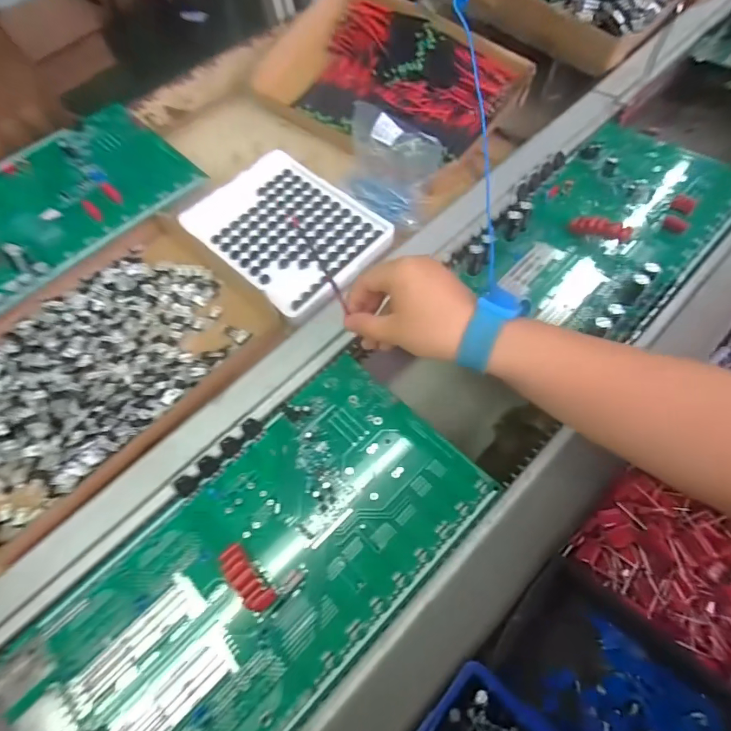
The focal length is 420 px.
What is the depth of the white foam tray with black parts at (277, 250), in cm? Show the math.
Edges: (233, 178), (351, 281)
Actual span ~ 17.7 cm
Span in pixels = sqrt((351 - 233)**2 + (281 - 178)**2) = 157 px
Depth = focal length * actual span / span in pixels = 420 * 17.7 / 157 = 47.4 cm
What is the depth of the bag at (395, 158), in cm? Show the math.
Edges: (352, 114), (443, 163)
Actual span ~ 11.2 cm
Span in pixels = sqrt((443 - 352)**2 + (163 - 114)**2) = 103 px
Depth = focal length * actual span / span in pixels = 420 * 11.2 / 103 = 45.7 cm
